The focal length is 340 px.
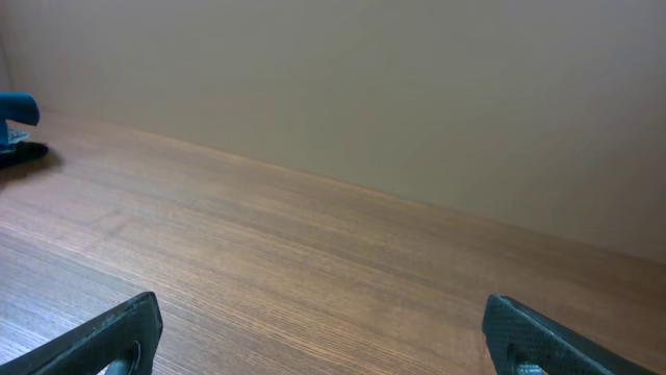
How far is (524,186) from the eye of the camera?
0.55 metres

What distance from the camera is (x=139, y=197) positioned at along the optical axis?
49.7cm

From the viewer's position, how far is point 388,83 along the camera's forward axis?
552mm

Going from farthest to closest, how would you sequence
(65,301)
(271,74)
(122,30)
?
1. (122,30)
2. (271,74)
3. (65,301)

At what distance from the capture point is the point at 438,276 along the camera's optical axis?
0.42m

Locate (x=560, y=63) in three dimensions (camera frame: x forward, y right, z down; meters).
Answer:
(0.466, 0.321, -0.172)

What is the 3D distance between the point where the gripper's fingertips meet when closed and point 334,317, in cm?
26.5

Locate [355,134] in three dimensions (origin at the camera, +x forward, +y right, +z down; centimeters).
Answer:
(60.5, 4.6, -9.2)

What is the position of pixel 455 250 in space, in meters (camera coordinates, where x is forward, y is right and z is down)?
(0.483, 0.180, 0.092)

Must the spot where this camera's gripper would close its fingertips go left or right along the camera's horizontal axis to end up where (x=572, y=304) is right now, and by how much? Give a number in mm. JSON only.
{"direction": "right", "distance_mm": 298}

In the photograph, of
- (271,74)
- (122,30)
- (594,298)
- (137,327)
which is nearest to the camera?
(137,327)

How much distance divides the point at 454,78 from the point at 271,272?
392mm

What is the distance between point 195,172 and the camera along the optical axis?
60.0cm

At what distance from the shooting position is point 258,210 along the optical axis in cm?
50.9

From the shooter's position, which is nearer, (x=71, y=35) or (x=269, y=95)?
(x=269, y=95)

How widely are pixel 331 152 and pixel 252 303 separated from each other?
1.160ft

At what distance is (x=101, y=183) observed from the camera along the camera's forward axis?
0.52 meters

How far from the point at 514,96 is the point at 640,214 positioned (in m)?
0.26

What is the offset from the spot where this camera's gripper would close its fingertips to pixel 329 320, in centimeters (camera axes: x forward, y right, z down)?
(24.1, 0.0, 9.9)

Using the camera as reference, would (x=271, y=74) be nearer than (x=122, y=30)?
Yes

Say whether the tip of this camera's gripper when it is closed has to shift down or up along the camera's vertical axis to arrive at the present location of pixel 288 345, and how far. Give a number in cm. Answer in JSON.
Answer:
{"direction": "down", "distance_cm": 10.8}

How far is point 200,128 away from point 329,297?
19.71 inches

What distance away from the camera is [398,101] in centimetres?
55.8

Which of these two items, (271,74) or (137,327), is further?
(271,74)

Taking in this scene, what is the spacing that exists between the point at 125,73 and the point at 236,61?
27.8 cm

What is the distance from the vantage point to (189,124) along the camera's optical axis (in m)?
0.71

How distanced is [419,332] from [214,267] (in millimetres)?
232
